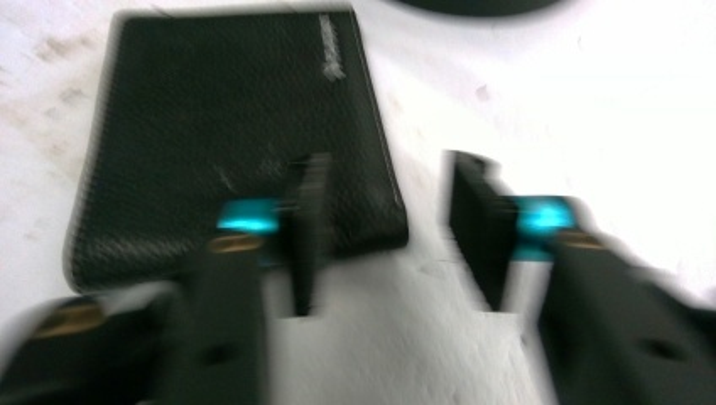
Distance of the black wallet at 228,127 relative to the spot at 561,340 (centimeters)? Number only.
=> 11.3
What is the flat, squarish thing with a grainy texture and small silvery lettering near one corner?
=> It looks like a black wallet.
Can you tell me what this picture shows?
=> A close-up from a gripper's camera shows its two blurry dark jaws with teal parts in front of a black, leather-like wallet on a whitish surface, with part of another dark object at the top edge.
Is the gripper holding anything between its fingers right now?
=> No, its jaws are open and empty.
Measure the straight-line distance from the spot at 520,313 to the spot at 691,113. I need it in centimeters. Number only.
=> 12.2
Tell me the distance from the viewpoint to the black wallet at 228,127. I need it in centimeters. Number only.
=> 12.6
